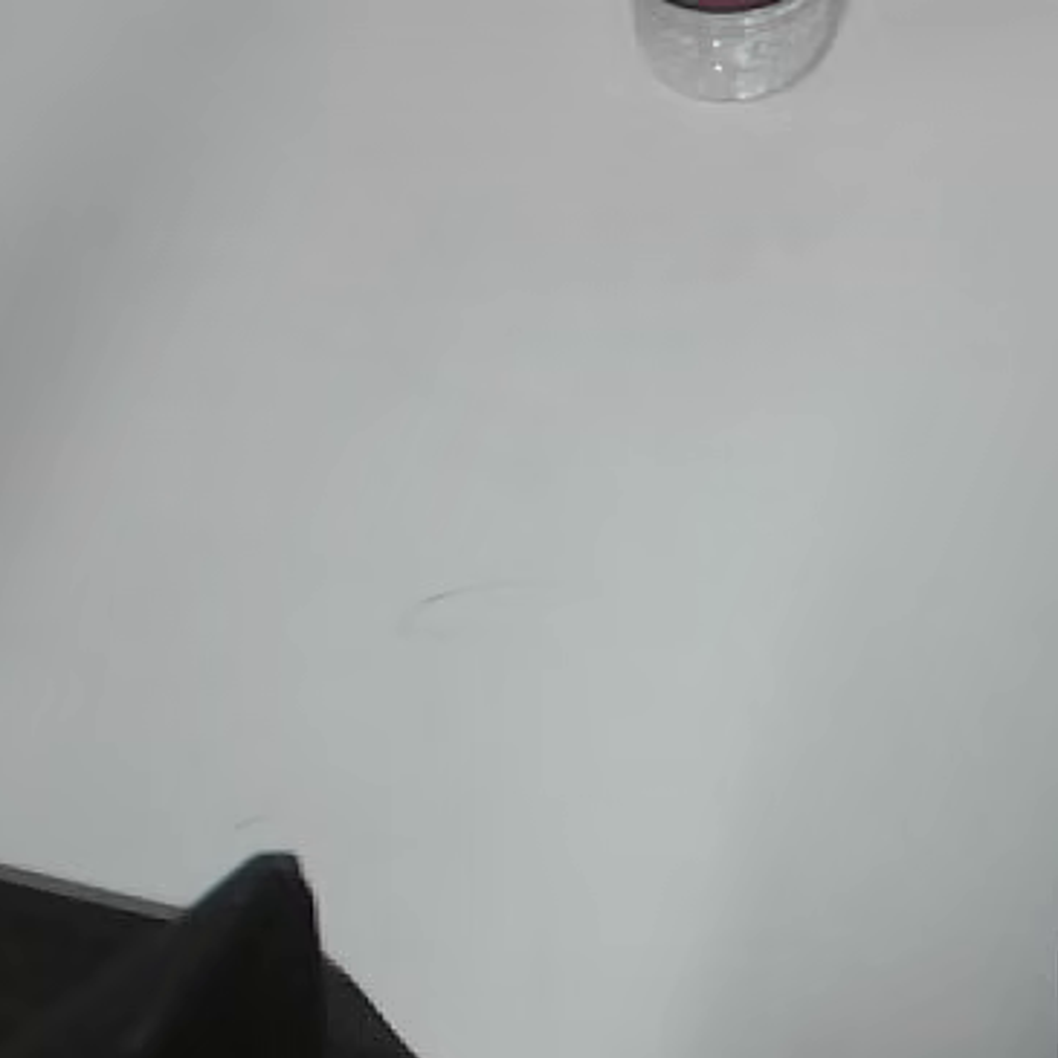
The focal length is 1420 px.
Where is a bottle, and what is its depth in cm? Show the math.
Location: (734, 44)
Edge pixels: (644, 52), (824, 52)
Apparent size = 824 - 644 = 180 px
Actual size ≈ 5.9 cm
Depth = focal length × actual size / apparent size = 1420 × 5.9 / 180 = 46.5 cm
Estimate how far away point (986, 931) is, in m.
0.331
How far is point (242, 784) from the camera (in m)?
0.359
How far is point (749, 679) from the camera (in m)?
0.366
